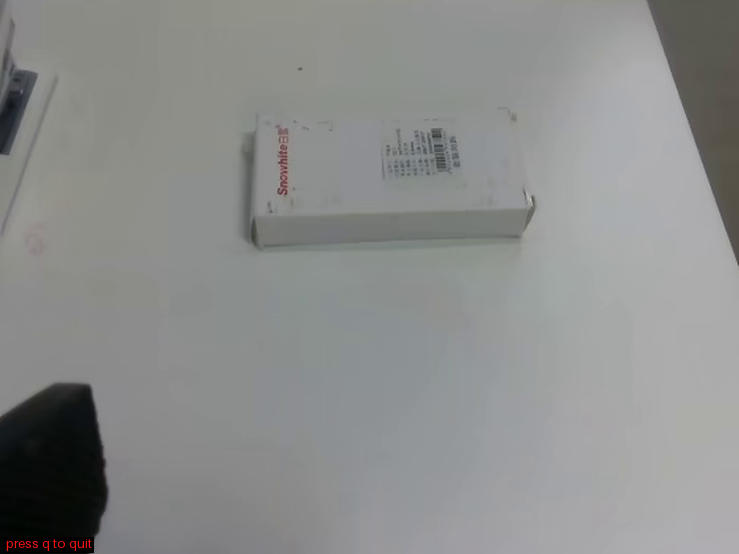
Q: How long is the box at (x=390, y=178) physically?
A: It's 151 mm long.
